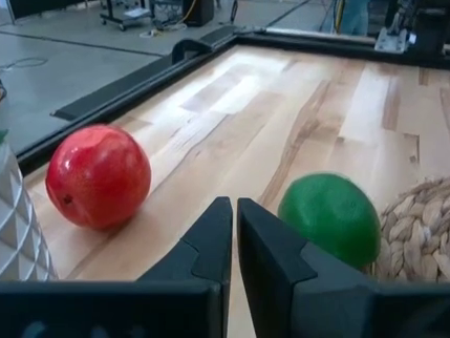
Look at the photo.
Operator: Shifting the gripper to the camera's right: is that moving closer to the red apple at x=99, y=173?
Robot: no
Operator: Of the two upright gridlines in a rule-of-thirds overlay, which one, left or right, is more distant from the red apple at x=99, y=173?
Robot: right
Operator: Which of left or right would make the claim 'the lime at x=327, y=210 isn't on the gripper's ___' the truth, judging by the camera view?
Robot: left
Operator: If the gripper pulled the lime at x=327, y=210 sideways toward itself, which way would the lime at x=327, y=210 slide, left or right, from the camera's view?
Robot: left
